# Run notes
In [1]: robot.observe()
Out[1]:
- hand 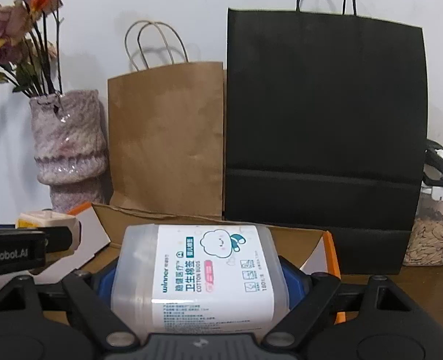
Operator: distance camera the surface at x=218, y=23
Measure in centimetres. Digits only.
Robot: 38.4
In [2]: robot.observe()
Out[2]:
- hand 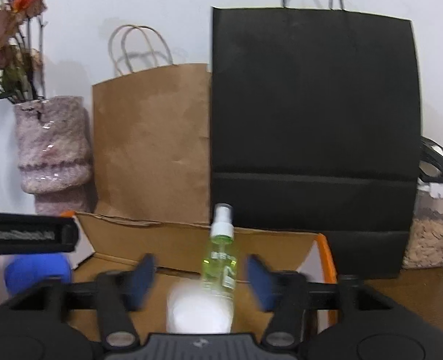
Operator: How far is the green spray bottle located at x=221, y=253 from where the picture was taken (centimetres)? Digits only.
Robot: 25.1
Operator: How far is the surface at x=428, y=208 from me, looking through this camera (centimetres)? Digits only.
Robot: 27.5
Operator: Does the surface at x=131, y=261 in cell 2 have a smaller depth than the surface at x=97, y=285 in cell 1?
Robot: No
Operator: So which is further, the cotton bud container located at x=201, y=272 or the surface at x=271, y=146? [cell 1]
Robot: surface at x=271, y=146
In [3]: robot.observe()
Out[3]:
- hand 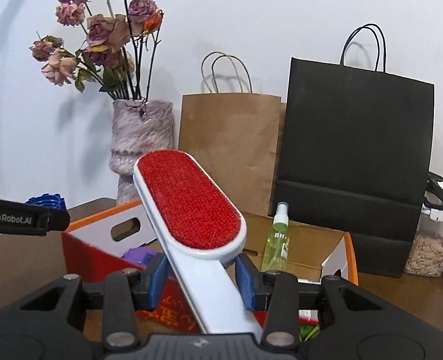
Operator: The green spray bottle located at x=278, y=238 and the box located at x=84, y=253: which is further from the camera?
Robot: green spray bottle
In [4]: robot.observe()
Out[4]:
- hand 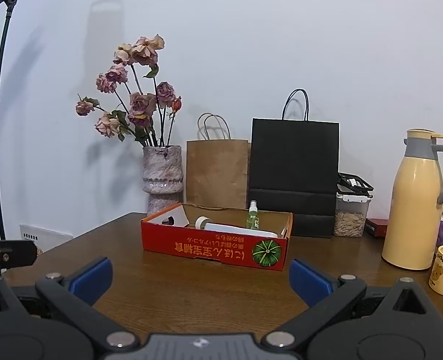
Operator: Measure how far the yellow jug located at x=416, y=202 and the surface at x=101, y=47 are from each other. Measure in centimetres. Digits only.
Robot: 118.9
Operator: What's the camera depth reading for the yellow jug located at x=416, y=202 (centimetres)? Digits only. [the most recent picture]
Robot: 47.9
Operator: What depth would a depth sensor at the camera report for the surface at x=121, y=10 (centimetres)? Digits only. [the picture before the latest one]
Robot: 58.4
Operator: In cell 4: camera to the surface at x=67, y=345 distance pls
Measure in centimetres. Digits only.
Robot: 4.4
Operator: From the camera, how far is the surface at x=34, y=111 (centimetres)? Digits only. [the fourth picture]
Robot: 106.2
